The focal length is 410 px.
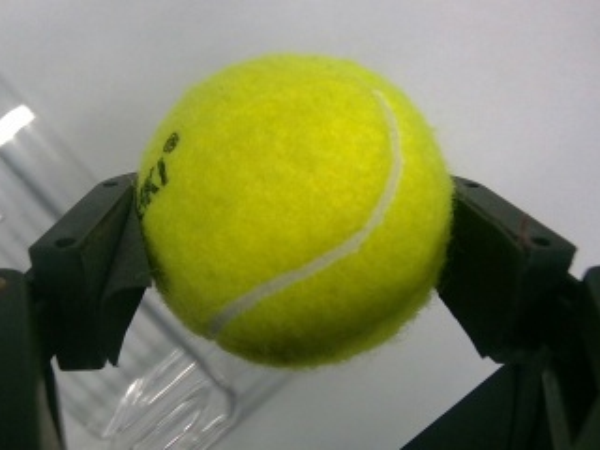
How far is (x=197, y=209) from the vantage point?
77mm

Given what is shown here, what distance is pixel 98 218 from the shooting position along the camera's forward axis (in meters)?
0.081

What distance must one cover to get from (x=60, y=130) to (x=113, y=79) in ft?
0.118

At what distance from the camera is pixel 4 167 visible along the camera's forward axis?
18.7 centimetres

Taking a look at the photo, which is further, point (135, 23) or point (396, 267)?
point (135, 23)

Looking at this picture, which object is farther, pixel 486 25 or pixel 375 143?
pixel 486 25

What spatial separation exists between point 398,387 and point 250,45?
0.203 m

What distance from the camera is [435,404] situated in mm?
243

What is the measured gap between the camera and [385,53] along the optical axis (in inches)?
8.43

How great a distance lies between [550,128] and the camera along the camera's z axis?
23.5 centimetres

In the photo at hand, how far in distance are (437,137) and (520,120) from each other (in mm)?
48

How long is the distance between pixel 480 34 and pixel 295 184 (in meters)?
0.201

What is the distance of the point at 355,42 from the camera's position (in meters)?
0.211

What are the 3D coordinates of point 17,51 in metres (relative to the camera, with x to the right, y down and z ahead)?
(-0.135, -0.083, 0.183)

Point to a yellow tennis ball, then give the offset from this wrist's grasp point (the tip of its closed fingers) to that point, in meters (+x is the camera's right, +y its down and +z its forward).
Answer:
[293,207], offset (0.003, 0.001, -0.035)

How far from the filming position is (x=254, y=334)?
0.259 feet

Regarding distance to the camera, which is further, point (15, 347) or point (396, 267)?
point (396, 267)

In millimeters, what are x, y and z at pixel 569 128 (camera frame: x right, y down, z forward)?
(149, -54, 237)
